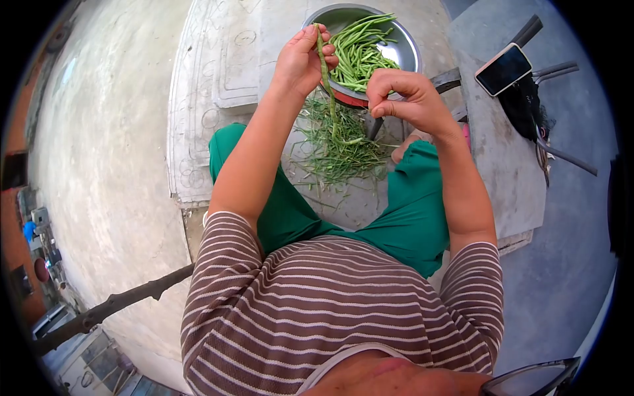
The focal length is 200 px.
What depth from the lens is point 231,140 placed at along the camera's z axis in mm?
319

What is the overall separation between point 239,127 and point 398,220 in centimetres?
37.6

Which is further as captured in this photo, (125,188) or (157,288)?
(125,188)

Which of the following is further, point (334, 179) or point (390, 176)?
point (334, 179)

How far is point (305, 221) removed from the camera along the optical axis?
1.552 ft

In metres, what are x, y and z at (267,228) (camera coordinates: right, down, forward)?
(-0.094, 0.047, 0.420)

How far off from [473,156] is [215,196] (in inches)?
21.41

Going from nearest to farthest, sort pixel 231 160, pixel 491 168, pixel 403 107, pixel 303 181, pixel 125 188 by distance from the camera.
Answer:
1. pixel 403 107
2. pixel 231 160
3. pixel 491 168
4. pixel 303 181
5. pixel 125 188

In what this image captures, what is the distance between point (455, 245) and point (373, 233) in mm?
207

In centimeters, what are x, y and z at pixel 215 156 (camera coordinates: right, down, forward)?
(-17.5, -9.1, 33.2)

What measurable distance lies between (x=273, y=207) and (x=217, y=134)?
190 millimetres

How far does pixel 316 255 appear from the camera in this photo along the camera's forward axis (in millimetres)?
303

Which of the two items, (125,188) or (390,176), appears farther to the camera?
(125,188)

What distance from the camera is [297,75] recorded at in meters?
0.23

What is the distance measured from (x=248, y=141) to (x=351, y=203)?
666 millimetres

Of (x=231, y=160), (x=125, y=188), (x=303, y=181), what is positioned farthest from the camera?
(x=125, y=188)

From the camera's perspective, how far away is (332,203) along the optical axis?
87.2 cm

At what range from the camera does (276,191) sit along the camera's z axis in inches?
17.01

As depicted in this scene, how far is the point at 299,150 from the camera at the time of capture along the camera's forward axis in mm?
839

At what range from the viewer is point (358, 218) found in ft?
2.90

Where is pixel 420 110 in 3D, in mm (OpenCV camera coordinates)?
(125, -112, 195)

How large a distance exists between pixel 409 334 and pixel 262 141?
31.7 centimetres

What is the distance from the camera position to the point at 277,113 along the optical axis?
0.26 meters
